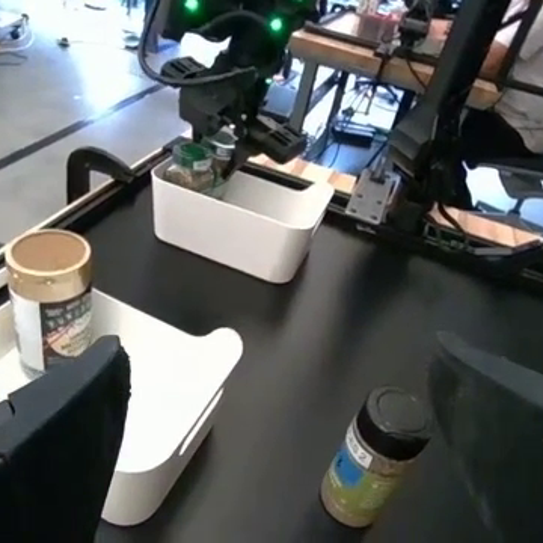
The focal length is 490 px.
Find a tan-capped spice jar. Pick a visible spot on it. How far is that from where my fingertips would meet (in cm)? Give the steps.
Where the fingertips would meet: at (278, 361), depth ≈ 11.0 cm
Tan-capped spice jar: at (49, 255), depth ≈ 36.4 cm
Ahead = object depth − fingertip depth = 36.4 − 11.0 = 25.4 cm
Right of the fingertips ≈ -14.7 cm
Down from the fingertips ≈ -3.4 cm
Straight-line distance = √(ahead² + right² + down²) = √(25.4² + (-14.7)² + (-3.4)²) = 29.5 cm
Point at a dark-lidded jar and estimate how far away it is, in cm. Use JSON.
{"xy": [389, 429], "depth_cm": 28.9}
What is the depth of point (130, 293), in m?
0.51
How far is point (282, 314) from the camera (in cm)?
52.7
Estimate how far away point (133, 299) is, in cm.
50.5
